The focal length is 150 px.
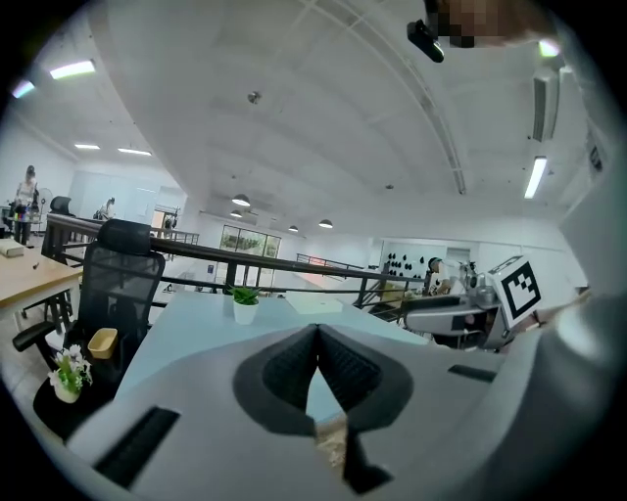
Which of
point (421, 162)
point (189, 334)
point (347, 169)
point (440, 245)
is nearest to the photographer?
point (189, 334)

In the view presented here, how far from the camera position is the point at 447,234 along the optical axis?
304.7cm

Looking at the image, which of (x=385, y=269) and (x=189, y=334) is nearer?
(x=189, y=334)

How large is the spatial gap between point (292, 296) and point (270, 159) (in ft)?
13.950

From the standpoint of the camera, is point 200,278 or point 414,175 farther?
point 200,278

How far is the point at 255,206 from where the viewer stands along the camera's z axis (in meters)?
6.477

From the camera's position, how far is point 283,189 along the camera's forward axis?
17.468ft

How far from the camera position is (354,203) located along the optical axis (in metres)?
5.650

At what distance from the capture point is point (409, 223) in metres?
3.920

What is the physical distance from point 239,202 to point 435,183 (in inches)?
207.48

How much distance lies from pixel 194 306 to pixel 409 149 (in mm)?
3900

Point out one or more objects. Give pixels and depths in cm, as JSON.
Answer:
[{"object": "plant", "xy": [244, 299], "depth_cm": 54.0}]

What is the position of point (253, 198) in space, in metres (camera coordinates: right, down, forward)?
(-2.769, -2.493, 6.264)

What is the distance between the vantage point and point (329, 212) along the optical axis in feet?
22.250

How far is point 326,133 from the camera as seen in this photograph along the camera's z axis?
2584mm

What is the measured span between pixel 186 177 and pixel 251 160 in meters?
1.891

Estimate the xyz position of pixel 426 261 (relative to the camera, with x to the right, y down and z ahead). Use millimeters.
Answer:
(4209, 352, 4720)

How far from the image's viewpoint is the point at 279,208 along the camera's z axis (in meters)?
6.953
